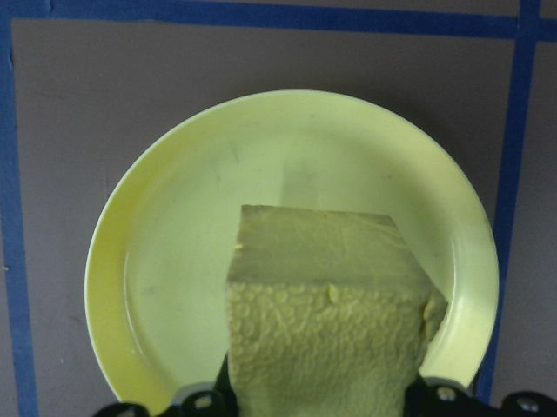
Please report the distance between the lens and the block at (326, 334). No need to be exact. It's roughly 0.11 meters from the lens.
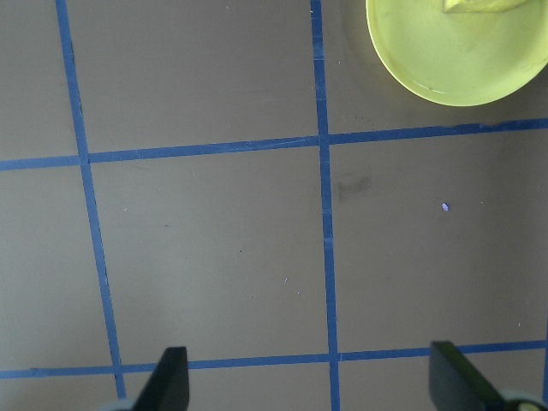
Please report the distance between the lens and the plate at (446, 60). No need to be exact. It's roughly 0.38 meters from the lens.
